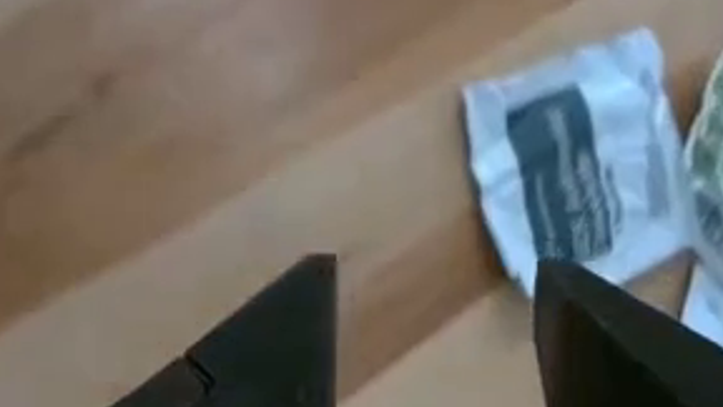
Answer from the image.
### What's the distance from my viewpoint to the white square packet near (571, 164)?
17.1 cm

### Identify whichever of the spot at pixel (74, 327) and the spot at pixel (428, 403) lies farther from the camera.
the spot at pixel (428, 403)

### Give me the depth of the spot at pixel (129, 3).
12.2 cm

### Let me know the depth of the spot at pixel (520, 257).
16.8 cm

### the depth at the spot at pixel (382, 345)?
15.6 cm

